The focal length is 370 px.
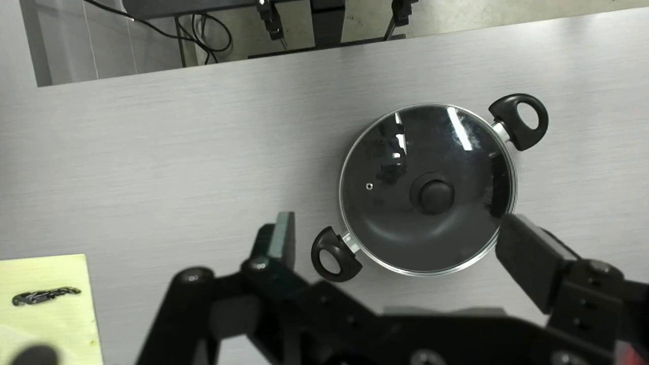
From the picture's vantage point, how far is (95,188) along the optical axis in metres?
0.671

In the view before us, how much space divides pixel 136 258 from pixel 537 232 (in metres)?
0.705

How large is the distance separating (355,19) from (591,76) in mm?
1146

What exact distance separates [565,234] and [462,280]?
7.57 inches

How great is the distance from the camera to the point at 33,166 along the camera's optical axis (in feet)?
2.197

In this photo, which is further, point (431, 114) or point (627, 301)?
point (431, 114)

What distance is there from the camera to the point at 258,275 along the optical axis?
110 millimetres

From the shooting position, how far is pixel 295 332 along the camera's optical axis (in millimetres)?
95

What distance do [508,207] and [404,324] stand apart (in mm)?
473

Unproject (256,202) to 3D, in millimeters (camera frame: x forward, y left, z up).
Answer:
(660, 122, -33)

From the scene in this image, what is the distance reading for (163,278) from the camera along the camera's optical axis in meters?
0.690

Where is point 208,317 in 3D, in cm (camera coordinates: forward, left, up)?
(9.2, 2.9, -3.3)

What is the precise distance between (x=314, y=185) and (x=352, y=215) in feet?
0.397

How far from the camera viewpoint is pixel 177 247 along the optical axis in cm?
68.0

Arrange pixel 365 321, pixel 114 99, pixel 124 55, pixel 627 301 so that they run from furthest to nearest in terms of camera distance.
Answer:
pixel 124 55 > pixel 114 99 > pixel 627 301 > pixel 365 321

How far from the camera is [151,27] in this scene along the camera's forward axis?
4.107ft

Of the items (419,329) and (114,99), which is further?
(114,99)

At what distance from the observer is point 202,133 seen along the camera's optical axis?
0.650 metres

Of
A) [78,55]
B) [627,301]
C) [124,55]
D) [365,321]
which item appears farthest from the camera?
[124,55]

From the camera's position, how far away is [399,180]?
1.782 feet

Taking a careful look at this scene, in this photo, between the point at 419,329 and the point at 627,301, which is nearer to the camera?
the point at 419,329

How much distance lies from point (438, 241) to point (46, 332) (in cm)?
75.2

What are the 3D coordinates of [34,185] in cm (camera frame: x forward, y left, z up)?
(67.4, 52.6, -0.2)
